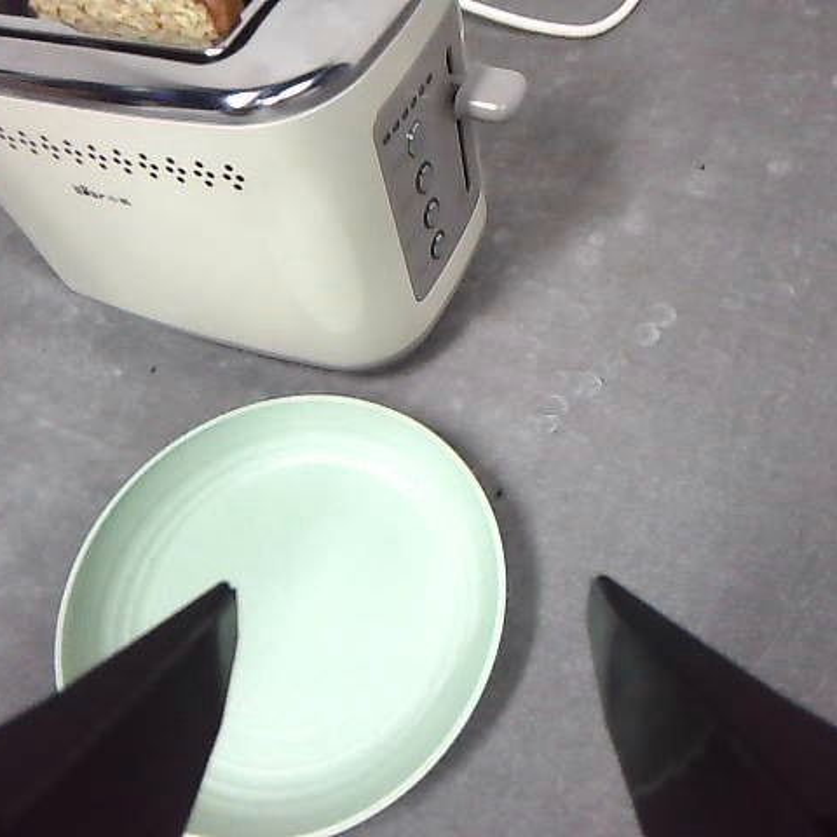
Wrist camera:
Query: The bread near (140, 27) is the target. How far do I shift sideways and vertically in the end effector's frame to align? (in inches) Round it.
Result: left 4 and up 4
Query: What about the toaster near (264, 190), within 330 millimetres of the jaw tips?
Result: yep
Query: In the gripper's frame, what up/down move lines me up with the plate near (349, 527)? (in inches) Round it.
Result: down 5
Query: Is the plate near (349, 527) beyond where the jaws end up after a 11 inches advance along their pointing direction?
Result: nope
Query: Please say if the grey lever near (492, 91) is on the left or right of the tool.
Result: right
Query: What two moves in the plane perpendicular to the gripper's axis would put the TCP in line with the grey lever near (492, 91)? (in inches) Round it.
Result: right 1 and up 3
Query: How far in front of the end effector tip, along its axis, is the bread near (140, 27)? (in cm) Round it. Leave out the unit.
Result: 25
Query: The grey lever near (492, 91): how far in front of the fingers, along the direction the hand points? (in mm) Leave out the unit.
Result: 269
